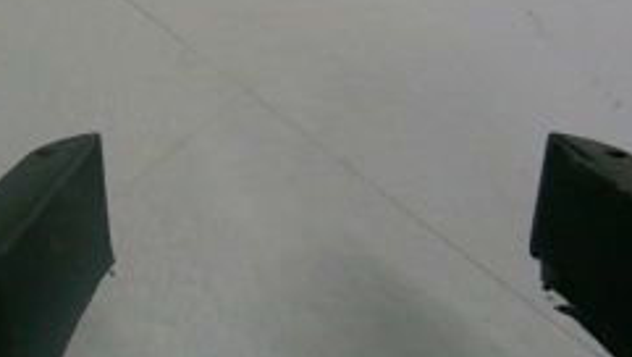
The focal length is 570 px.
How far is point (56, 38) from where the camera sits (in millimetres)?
175

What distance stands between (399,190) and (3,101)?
118 millimetres

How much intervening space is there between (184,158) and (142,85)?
1.18 inches

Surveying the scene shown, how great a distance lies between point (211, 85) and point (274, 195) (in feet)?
0.137

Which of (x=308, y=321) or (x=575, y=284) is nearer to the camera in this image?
(x=575, y=284)

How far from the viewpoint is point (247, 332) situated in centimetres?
13.4

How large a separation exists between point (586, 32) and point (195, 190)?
0.443 feet

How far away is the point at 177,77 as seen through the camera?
169 mm

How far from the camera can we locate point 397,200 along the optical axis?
15.3 centimetres

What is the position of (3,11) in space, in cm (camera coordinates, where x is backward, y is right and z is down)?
(-18.0, -10.5, -5.6)

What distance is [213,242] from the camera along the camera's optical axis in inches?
5.67

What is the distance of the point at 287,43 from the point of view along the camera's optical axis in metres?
0.179

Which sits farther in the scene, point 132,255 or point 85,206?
point 132,255

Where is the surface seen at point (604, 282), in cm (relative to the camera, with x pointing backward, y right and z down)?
(-8.5, 4.0, 1.4)

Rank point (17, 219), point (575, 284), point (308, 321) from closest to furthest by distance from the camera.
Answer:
point (17, 219) < point (575, 284) < point (308, 321)

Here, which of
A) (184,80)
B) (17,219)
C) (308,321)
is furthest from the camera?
(184,80)

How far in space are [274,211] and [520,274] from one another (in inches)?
2.46

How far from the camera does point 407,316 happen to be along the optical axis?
0.138m

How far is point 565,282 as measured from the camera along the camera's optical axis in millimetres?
94

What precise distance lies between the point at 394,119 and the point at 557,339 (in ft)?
0.226

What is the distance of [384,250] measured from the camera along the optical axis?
146 millimetres

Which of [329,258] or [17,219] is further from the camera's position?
[329,258]

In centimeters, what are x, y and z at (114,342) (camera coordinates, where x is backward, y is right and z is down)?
(-13.0, -4.6, 3.7)
